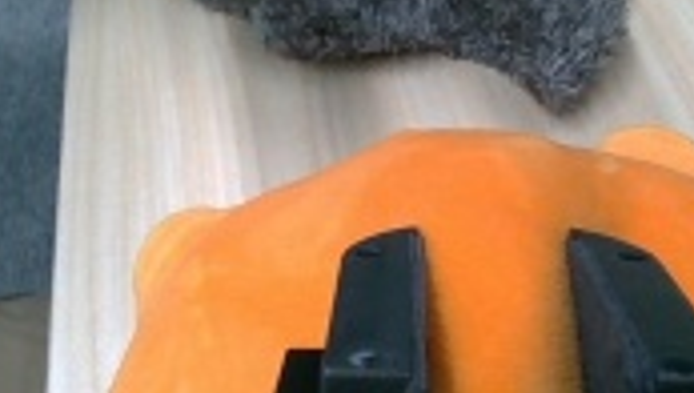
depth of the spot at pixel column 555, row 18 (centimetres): 24
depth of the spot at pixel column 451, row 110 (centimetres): 26
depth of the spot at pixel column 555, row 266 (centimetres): 10
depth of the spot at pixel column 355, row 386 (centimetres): 7
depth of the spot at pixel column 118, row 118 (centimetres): 28
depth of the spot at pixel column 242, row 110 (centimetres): 28
